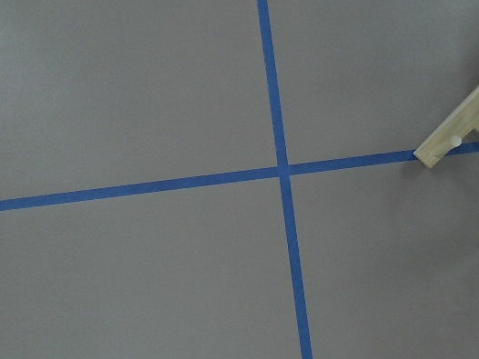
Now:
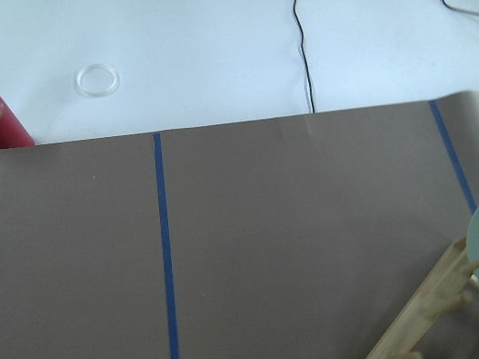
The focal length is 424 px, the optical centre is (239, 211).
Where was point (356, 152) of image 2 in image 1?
out of view
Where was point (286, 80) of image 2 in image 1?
out of view
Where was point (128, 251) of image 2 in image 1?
out of view
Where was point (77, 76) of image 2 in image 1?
out of view
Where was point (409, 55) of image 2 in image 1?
out of view
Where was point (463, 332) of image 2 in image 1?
out of view
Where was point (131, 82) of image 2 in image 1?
out of view
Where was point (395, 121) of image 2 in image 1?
out of view
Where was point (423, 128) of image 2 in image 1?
out of view
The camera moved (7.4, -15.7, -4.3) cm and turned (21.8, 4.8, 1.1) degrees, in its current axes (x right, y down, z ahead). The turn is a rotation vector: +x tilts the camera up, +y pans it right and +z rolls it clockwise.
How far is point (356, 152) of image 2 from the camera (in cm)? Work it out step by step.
In image 1: out of view, so can't triangulate
Depth ≈ 59.8 cm
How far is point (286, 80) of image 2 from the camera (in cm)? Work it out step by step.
In image 1: out of view, so can't triangulate
Depth ≈ 74.6 cm
